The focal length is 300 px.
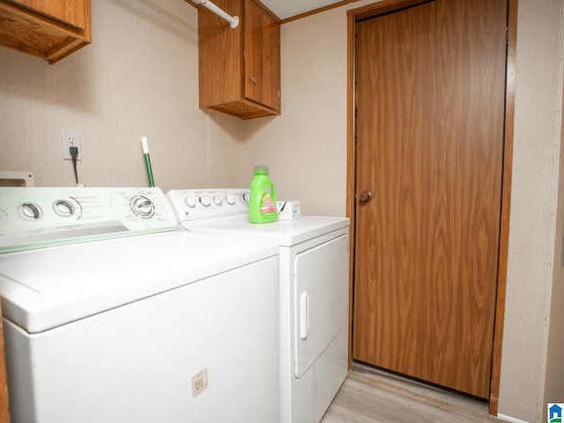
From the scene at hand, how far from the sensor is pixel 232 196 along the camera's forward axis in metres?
1.74

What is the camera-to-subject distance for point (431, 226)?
67.6 inches

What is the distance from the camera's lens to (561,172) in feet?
4.36

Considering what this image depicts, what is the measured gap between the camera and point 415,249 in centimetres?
176

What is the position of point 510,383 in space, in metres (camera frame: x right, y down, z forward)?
(1.17, 0.88, 1.52)

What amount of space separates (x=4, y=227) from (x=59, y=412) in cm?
65

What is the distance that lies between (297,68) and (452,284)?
5.50 ft

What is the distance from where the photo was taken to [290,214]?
5.42ft

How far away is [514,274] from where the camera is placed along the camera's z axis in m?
1.50

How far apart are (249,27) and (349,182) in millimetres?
1118

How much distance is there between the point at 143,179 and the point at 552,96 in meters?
2.02

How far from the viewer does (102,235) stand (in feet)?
3.52

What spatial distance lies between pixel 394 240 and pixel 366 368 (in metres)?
0.88

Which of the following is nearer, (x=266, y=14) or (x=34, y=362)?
(x=34, y=362)

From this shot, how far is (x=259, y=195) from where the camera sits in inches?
60.0

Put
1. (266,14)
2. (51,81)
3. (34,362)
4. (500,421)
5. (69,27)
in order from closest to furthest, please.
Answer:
(34,362) < (69,27) < (51,81) < (500,421) < (266,14)

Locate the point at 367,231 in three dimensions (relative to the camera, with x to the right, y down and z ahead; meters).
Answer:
(0.55, 0.13, 1.90)

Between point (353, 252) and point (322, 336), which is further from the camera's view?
point (353, 252)

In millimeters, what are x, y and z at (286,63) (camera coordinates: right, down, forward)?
(34, -1035, 2078)

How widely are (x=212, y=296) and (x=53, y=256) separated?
18.8 inches

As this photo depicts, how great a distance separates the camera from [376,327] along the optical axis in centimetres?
190

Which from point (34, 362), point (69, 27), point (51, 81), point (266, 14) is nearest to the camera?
point (34, 362)

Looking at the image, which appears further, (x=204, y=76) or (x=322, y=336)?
(x=204, y=76)
